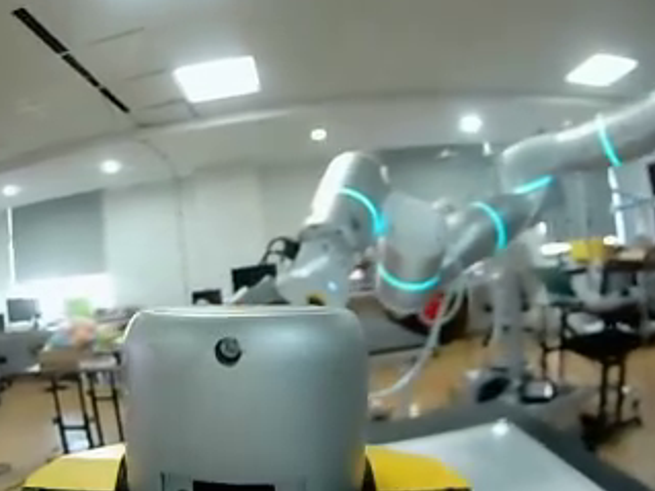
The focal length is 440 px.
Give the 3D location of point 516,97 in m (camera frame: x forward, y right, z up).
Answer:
(4.237, 2.098, 1.590)

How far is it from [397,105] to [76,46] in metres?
2.920

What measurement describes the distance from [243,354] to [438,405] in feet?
9.982

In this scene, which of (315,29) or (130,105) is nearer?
(315,29)

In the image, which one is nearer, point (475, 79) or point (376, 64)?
point (376, 64)

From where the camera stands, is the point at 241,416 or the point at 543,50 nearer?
the point at 241,416

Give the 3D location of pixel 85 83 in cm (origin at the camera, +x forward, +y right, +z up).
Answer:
(266.5, -171.7, 122.3)

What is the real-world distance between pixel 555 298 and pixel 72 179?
15.722ft

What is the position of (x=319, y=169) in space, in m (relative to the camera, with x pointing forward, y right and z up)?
(4.948, -0.082, 0.869)

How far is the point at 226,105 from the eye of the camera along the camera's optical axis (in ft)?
12.337

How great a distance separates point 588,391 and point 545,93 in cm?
328.2

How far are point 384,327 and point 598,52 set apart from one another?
11.139ft

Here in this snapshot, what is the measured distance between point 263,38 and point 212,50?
36.8 cm

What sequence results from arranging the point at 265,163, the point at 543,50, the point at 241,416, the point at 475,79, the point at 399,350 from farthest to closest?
1. the point at 265,163
2. the point at 475,79
3. the point at 543,50
4. the point at 399,350
5. the point at 241,416

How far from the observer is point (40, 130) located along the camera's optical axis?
10.479ft

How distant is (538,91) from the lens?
4130 millimetres

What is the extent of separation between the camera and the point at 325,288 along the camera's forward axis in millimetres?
503

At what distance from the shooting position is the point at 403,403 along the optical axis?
1.603 meters

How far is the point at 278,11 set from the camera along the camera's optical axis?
2417mm

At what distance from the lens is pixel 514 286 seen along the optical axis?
2.264m

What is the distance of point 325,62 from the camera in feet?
10.642

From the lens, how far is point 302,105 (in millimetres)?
3917

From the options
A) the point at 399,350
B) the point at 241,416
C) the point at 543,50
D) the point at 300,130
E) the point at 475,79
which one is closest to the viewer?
the point at 241,416
